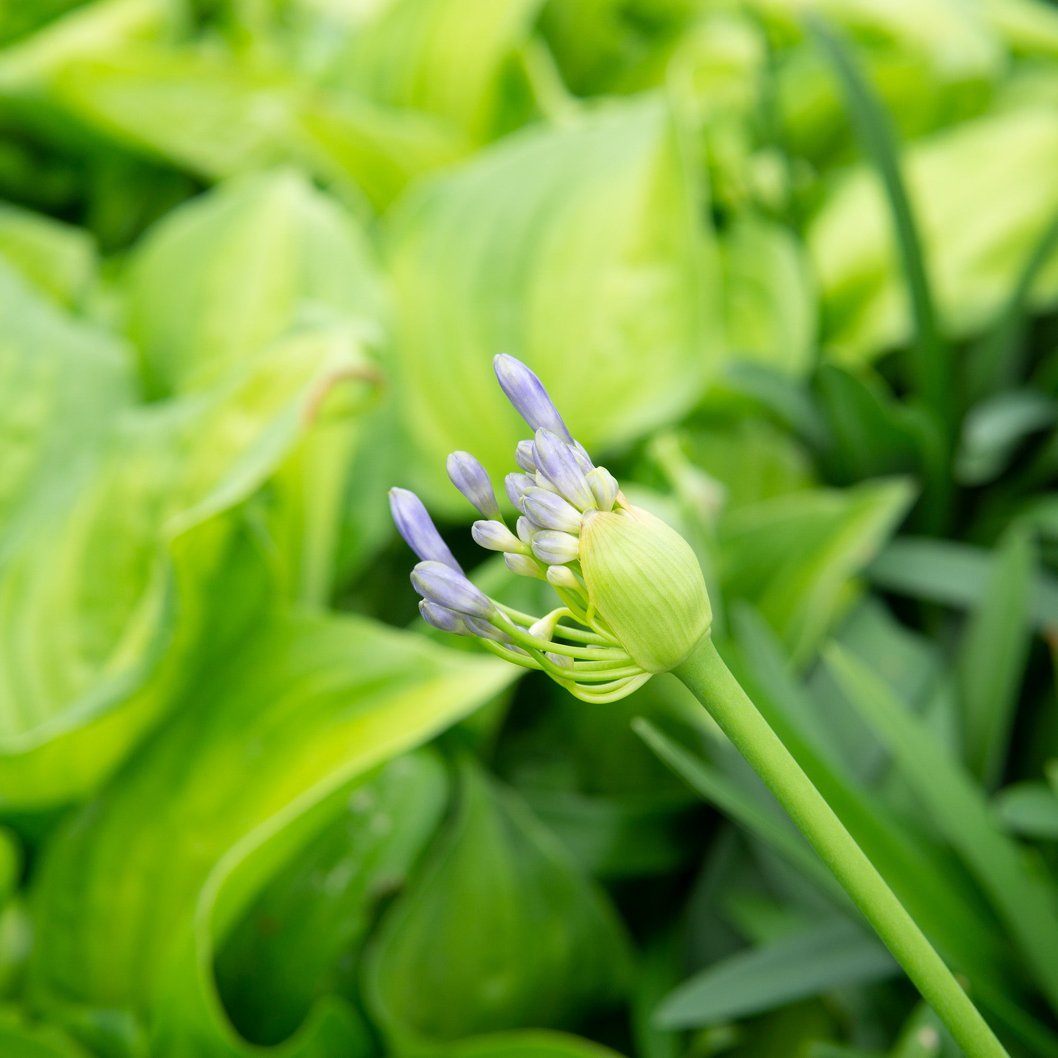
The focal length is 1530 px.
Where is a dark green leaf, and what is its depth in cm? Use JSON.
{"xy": [494, 930], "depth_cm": 56.0}
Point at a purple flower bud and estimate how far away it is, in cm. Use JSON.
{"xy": [528, 395], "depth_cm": 31.8}
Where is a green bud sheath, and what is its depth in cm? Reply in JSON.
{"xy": [643, 585], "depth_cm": 30.6}
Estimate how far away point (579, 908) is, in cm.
56.6
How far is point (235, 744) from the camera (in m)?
0.554
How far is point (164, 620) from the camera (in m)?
0.496
